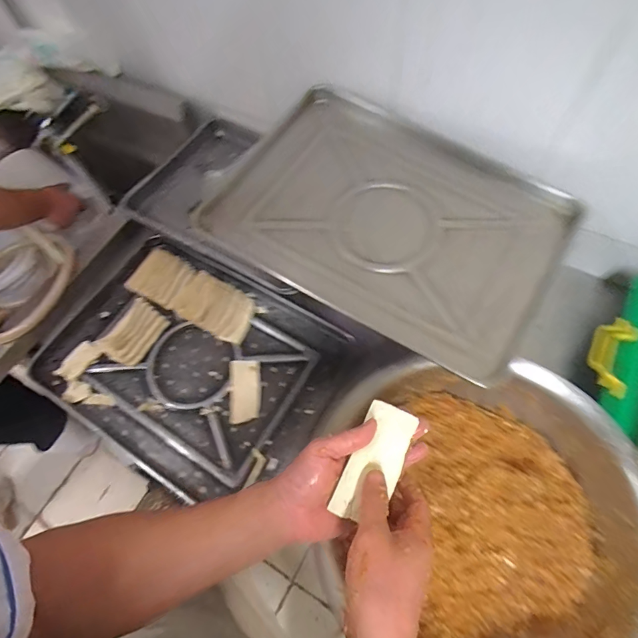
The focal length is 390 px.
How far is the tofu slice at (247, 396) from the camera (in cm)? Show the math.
Opposite edges: (245, 360), (245, 422)
True size ≈ 12.6 cm
Apparent size = 422 - 360 = 62 px
Depth = focal length · true size / apparent size = 390 · 12.6 / 62 = 79.3 cm
